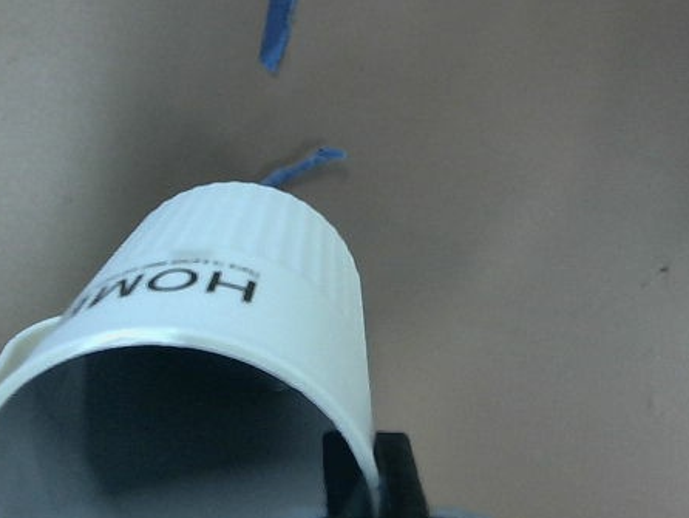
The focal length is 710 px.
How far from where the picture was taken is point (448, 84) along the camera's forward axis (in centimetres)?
23.4

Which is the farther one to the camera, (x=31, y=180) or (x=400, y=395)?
(x=400, y=395)

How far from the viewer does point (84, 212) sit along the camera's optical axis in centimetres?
23.6

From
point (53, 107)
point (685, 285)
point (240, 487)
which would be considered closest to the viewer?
point (240, 487)

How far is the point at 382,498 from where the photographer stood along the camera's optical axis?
5.38 inches

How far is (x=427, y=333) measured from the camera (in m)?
0.26

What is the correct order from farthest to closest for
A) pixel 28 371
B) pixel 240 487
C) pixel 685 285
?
pixel 685 285, pixel 240 487, pixel 28 371

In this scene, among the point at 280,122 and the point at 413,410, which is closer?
the point at 280,122

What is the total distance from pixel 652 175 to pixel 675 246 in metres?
0.03

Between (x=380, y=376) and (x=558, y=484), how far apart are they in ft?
0.26

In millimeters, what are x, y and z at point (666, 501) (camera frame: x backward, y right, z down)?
(-279, 120, 91)

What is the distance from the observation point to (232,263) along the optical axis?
156 mm

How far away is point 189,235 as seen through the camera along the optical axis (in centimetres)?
16.8

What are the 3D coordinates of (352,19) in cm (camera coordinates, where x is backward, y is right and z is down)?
(-22.7, 0.3, -7.7)

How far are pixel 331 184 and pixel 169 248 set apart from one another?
3.48 inches

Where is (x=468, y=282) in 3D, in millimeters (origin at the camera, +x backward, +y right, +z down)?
(-252, 43, 8)

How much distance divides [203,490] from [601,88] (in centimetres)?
17.6

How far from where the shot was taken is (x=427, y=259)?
9.78 inches

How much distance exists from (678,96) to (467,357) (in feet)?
0.37

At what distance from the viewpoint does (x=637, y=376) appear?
0.869ft

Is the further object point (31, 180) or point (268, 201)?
point (31, 180)

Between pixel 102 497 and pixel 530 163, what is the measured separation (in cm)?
16.6

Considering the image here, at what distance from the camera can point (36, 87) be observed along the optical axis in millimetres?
225
